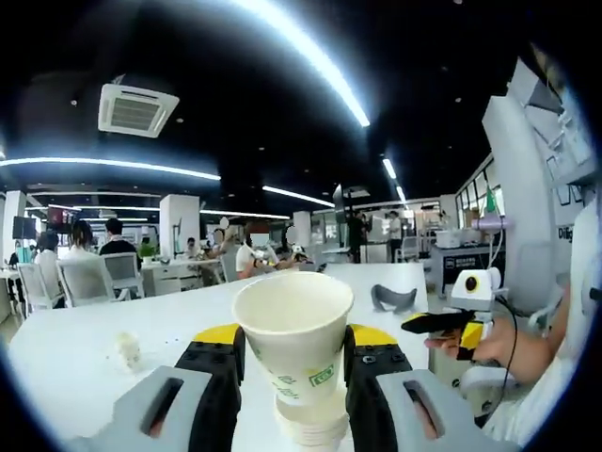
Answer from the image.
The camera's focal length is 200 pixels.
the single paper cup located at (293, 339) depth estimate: 8 cm.
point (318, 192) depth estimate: 572 cm.
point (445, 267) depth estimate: 216 cm.
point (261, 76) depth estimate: 168 cm.
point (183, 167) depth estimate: 359 cm.
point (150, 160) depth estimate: 301 cm.
